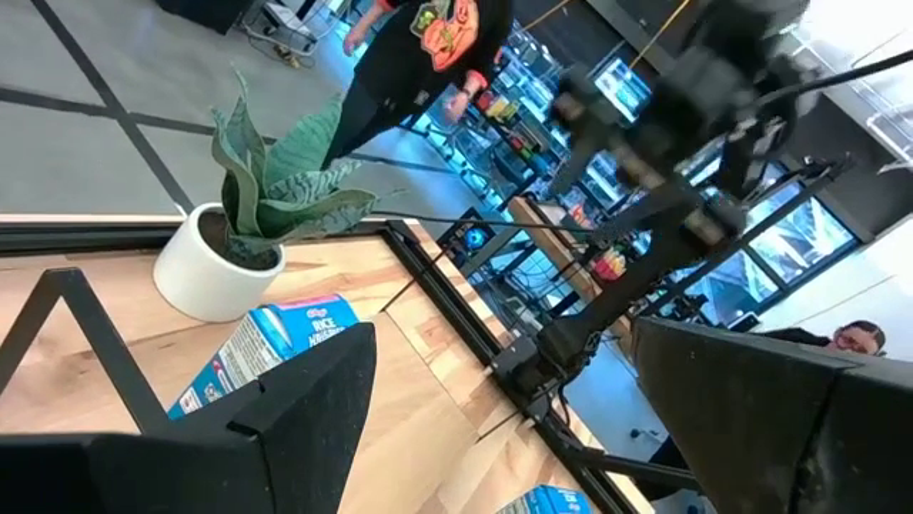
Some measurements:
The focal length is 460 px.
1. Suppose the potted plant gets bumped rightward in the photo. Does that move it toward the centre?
yes
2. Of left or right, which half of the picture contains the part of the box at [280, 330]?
left
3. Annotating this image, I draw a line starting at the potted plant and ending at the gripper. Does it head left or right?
right
